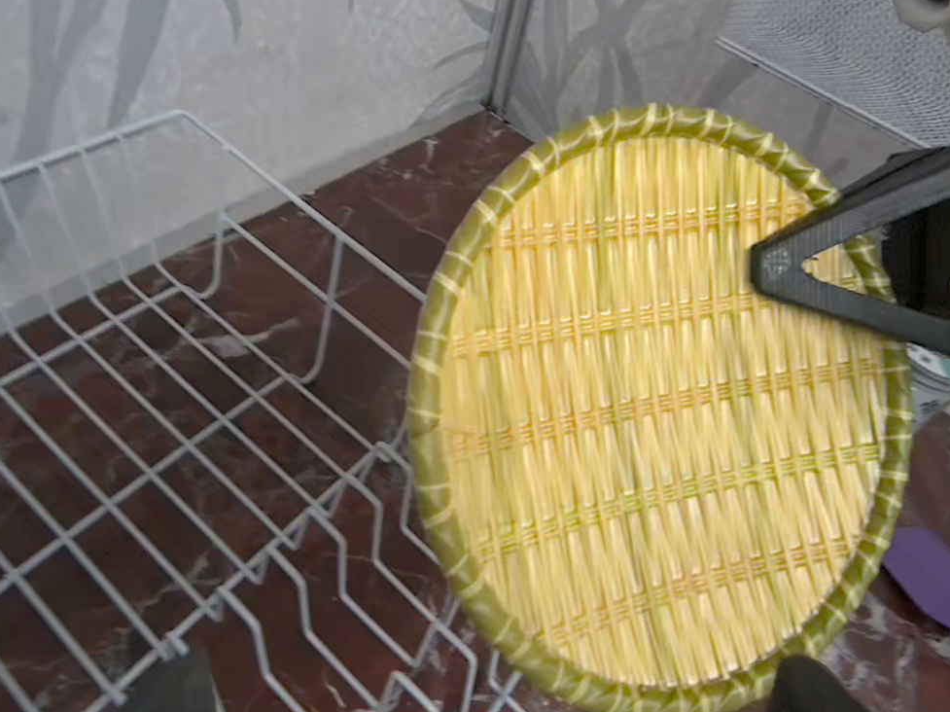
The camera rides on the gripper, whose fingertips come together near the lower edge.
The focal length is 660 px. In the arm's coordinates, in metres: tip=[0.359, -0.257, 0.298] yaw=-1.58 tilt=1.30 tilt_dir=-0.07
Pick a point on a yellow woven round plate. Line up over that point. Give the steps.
Yellow woven round plate: at (663, 435)
Spot straight below the gripper: below the image
Error right in the image ≈ 0.072 m
Error up in the image ≈ 0.100 m
Image right, in the arm's axes = (cos(yaw), sin(yaw)) = (cos(-1.58), sin(-1.58)) = (-0.009, -1.000)
Image up, in the arm's axes = (-sin(yaw), cos(yaw)) = (1.000, -0.009)
Move = error right × image right + error up × image up = 0.072 × (-0.009, -1.000) + 0.100 × (1.000, -0.009) = (0.099, -0.073) m
Goal = tip + move = (0.359, -0.257) + (0.099, -0.073) = (0.458, -0.330) m
Distance to move = √(0.099² + (-0.073)²) = 0.123 m
Lined up before the move (within 0.02 m)? 0.123 ≥ 0.02, so no
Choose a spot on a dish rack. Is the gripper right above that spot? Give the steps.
Dish rack: at (28, 418)
Spot straight below the gripper: below the image
Error right in the image ≈ -0.233 m
Error up in the image ≈ 0.227 m
Image right, in the arm's axes = (cos(yaw), sin(yaw)) = (cos(-1.58), sin(-1.58)) = (-0.009, -1.000)
Image up, in the arm's axes = (-sin(yaw), cos(yaw)) = (1.000, -0.009)
Move = error right × image right + error up × image up = -0.233 × (-0.009, -1.000) + 0.227 × (1.000, -0.009) = (0.229, 0.231) m
Goal = tip + move = (0.359, -0.257) + (0.229, 0.231) = (0.588, -0.026) m
Distance to move = √(0.229² + 0.231²) = 0.325 m
Lined up (within 0.02 m)? 0.325 ≥ 0.02, so no
